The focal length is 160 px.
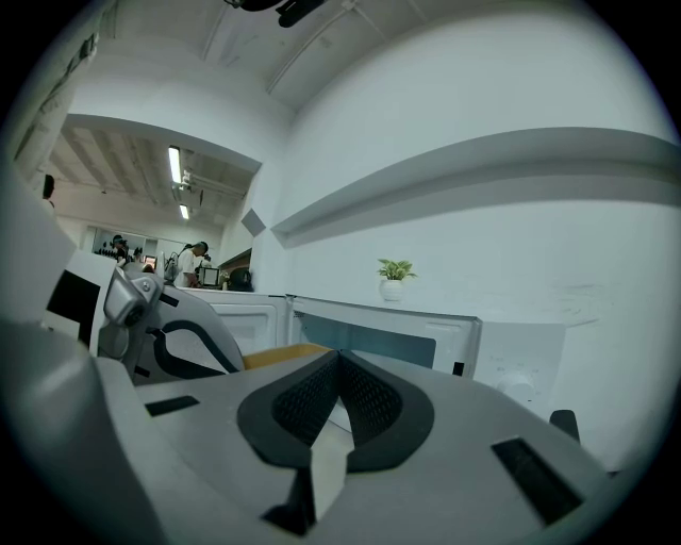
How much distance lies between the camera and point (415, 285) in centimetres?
56.2

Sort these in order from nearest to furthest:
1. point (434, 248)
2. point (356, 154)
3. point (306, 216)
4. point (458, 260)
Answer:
point (458, 260)
point (434, 248)
point (356, 154)
point (306, 216)

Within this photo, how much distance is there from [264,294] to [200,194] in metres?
4.765

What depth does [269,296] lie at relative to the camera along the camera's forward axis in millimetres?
307

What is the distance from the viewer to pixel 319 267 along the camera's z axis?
0.964 metres

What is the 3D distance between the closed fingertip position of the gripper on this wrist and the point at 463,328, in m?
0.158

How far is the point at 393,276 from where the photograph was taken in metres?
0.338

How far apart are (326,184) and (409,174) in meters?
0.418

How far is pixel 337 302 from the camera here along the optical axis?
26.5cm

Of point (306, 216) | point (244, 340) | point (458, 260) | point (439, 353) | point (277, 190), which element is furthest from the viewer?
point (277, 190)

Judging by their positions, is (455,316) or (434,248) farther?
(434,248)

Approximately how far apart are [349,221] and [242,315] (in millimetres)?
706

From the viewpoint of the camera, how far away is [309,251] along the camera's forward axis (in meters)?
1.066

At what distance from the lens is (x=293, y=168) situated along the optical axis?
1130 millimetres

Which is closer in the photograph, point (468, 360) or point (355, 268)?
point (468, 360)

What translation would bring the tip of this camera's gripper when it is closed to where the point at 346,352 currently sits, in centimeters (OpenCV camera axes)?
(1.1, 0.2, -0.4)

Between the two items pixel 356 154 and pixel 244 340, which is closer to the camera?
pixel 244 340

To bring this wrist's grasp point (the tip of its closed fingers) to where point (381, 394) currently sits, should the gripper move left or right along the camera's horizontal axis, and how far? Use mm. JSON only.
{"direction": "right", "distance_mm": 28}

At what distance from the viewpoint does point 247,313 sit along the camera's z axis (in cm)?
27.7

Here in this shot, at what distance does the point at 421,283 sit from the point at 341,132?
0.925 metres

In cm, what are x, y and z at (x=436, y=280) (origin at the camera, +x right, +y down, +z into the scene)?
(33.5, 3.0, 51.1)

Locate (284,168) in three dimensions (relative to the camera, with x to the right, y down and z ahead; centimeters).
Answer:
(-50.8, -94.0, 127.2)

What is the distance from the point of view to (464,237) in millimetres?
456

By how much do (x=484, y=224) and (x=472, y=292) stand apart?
0.747ft

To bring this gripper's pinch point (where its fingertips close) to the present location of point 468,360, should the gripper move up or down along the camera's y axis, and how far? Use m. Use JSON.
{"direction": "down", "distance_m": 0.045}

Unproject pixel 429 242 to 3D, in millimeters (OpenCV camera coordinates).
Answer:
(327, -110, 542)

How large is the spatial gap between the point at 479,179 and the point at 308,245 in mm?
992
